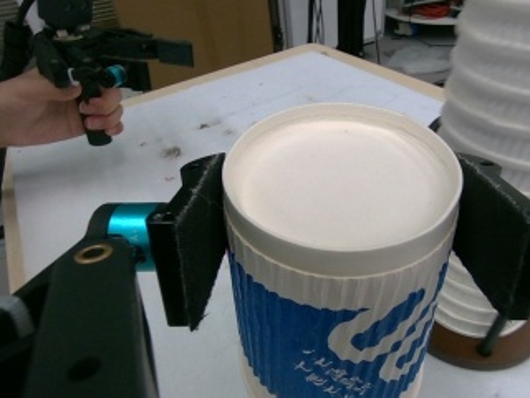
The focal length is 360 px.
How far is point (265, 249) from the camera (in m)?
0.08
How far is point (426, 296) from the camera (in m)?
0.09
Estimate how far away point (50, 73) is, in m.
0.28
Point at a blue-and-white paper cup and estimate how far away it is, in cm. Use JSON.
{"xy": [338, 274], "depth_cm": 7.6}
